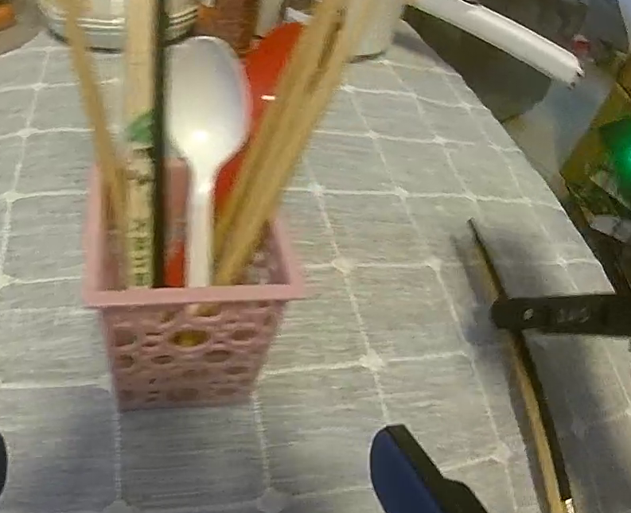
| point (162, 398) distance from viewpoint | 217 millimeters |
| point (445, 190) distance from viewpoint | 405 millimeters |
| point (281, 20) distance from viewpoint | 393 millimeters |
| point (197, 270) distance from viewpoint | 204 millimeters |
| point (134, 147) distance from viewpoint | 186 millimeters |
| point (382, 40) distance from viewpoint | 503 millimeters |
